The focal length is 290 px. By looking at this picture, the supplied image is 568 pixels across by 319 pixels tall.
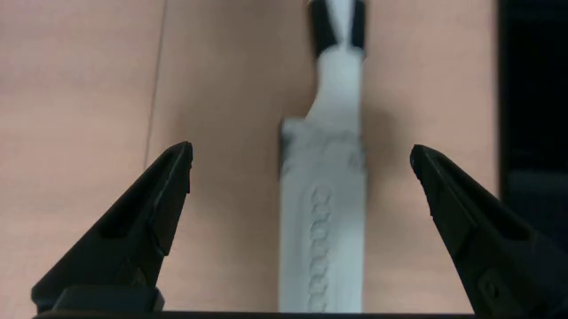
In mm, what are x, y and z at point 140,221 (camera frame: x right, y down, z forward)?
(-38, 17, 78)

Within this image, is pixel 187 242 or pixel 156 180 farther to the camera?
pixel 187 242

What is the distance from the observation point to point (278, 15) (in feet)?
0.541

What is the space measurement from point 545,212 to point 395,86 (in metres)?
0.104

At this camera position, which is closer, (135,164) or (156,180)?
(156,180)

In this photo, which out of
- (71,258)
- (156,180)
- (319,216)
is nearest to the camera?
(71,258)

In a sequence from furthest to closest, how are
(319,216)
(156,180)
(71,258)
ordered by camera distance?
(319,216) > (156,180) > (71,258)

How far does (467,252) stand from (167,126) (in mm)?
143

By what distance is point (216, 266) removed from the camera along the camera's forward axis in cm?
14.6

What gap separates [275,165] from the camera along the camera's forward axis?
15.4 centimetres

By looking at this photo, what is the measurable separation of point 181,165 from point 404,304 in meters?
0.129

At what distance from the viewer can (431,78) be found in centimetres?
16.1

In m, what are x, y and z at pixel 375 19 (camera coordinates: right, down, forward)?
(0.054, -0.079, 0.165)

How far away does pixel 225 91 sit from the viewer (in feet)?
0.520

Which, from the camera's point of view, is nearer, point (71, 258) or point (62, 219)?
point (71, 258)

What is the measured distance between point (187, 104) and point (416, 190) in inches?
5.15

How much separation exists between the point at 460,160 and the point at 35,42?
0.242m

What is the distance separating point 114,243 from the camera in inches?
2.78

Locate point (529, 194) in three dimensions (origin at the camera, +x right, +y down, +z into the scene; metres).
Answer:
(0.133, 0.019, 0.154)

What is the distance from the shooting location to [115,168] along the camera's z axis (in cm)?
15.2

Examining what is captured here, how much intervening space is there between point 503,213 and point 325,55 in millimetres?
108

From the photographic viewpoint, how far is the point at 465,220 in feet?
0.279

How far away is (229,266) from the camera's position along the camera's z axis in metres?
0.146
